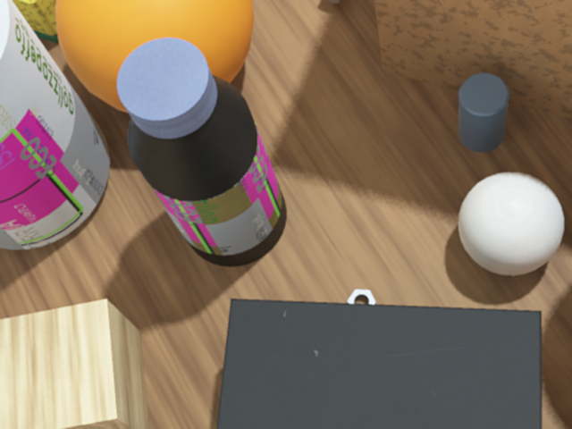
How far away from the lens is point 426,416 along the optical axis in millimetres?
344

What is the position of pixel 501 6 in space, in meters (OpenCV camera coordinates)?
(0.079, -0.076, 0.375)

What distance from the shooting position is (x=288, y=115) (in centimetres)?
45.2

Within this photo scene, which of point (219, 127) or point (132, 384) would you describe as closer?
point (219, 127)

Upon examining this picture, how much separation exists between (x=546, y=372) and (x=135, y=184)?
7.47 inches

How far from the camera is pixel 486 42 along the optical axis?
1.316ft

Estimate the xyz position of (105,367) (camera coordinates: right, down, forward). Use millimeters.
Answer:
(-66, 56, 373)

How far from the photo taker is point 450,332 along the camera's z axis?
353mm

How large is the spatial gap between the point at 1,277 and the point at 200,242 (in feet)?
0.32

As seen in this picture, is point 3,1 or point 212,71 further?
point 212,71

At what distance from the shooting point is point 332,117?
1.472 ft

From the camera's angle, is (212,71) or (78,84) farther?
(78,84)

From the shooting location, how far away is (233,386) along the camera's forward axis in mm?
357

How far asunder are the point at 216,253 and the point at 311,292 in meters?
0.04

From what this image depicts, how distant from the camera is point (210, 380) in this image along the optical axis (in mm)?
413

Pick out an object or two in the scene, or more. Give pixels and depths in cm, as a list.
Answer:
- cylinder (483, 112): 40.1 cm
- ball (510, 223): 37.8 cm

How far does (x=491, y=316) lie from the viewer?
0.35 meters

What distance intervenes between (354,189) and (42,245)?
0.442 ft
